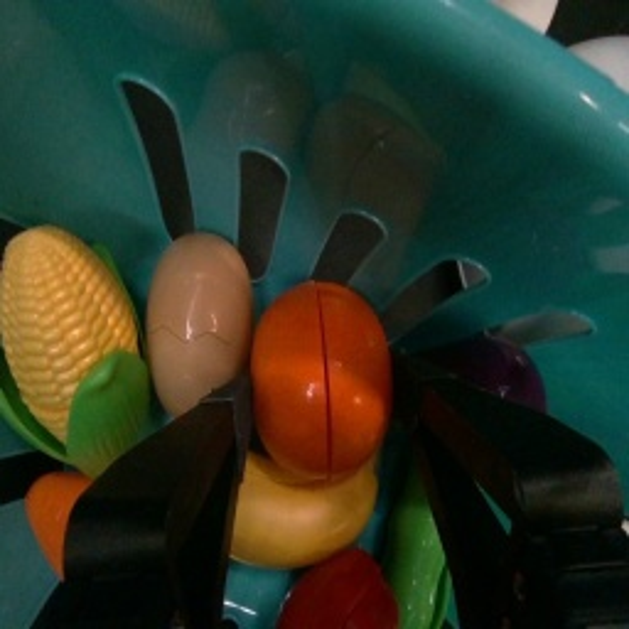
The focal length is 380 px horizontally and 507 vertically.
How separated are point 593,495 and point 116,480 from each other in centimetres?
9.3

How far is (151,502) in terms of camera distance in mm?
72

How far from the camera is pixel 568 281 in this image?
98 mm

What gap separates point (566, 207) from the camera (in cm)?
7.9

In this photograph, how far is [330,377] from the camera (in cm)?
12.4

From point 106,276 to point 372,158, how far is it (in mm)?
87

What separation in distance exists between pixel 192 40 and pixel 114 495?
6.9cm

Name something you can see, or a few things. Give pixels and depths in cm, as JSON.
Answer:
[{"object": "teal basket", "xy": [468, 173], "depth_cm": 8.2}, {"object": "corn cob", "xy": [62, 308], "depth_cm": 10.9}]

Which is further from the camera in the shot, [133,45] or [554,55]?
[133,45]

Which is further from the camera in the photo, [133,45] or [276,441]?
[276,441]

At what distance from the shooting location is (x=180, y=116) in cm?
9.9

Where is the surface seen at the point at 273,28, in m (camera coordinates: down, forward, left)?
(-0.039, 0.068, 0.006)

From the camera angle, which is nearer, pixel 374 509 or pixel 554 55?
pixel 554 55

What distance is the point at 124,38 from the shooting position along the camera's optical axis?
0.263 feet

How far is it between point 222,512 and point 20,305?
7.2 cm

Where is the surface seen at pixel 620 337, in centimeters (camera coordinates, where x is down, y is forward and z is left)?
(0.4, 10.6, -8.7)

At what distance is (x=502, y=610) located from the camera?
0.269ft

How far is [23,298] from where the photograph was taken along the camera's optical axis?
10.6 centimetres
